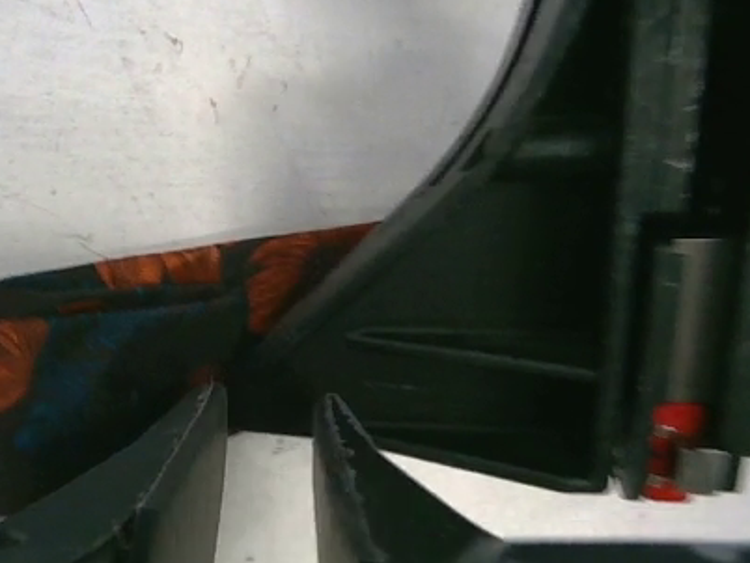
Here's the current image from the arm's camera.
Tell me how far into the scene the fabric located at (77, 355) sits, measured from the camera. In inches, please.
Close to 5.5 inches.
Is the gripper to the left of the fabric in the image?
nope
